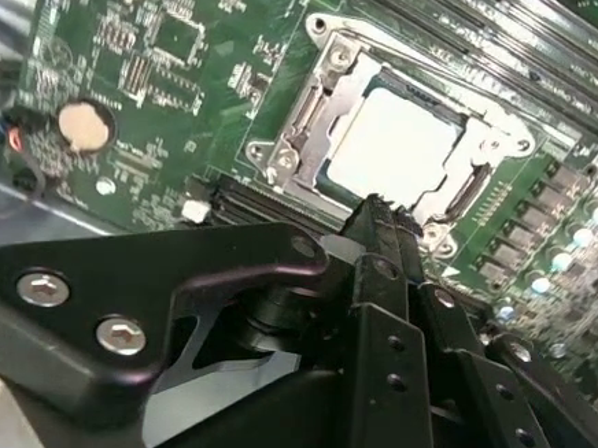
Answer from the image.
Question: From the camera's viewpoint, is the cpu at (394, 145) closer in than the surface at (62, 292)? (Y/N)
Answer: N

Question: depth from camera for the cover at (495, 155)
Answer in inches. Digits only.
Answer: 8.5

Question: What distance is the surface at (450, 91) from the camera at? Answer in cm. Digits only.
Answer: 20.9

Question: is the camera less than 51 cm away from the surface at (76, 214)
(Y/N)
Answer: Y

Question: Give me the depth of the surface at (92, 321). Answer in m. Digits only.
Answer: 0.071

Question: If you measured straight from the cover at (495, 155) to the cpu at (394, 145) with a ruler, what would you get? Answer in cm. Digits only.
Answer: 4.1

